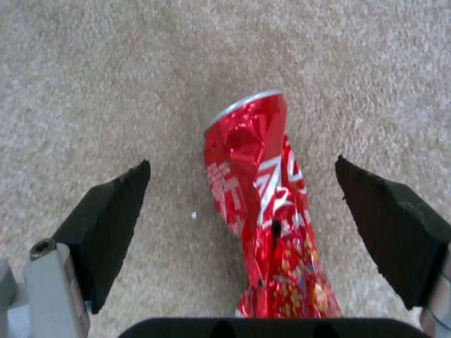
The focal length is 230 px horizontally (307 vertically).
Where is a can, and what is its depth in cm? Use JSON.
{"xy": [263, 197], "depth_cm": 12.1}
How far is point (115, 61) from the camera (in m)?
0.171
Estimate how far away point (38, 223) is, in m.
0.145
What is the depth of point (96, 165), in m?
0.156
